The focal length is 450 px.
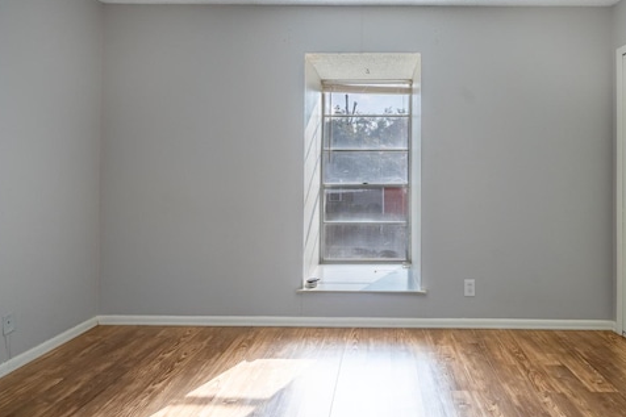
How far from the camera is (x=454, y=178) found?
334 cm

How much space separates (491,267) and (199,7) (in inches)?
118

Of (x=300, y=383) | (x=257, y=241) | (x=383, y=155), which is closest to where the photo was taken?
(x=300, y=383)

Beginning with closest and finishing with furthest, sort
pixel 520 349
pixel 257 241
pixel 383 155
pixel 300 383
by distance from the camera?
pixel 300 383, pixel 520 349, pixel 257 241, pixel 383 155

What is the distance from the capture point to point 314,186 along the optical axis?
3.82m

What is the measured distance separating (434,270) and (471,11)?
78.4 inches

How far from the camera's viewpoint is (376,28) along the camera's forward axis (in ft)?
11.0

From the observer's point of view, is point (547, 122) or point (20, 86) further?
point (547, 122)

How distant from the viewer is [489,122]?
329cm

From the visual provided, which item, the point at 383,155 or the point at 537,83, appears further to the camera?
the point at 383,155

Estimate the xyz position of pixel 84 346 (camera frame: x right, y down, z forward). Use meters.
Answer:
(-1.52, 0.92, 3.14)

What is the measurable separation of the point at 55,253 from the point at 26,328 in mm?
493

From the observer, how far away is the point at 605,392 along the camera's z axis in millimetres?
2320

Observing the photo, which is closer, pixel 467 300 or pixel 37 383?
pixel 37 383

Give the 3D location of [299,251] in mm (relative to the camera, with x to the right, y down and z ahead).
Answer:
(-100, 327, 3441)

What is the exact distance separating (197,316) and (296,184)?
126cm

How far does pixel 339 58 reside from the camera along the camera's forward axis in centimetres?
349

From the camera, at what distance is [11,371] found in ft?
9.01

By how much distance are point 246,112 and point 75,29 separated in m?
1.30

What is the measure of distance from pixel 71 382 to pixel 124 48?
2367 mm

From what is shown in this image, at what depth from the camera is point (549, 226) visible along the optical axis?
10.8ft

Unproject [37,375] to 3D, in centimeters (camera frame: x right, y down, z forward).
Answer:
(-156, 95, 270)

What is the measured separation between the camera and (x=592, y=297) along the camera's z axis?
10.8ft
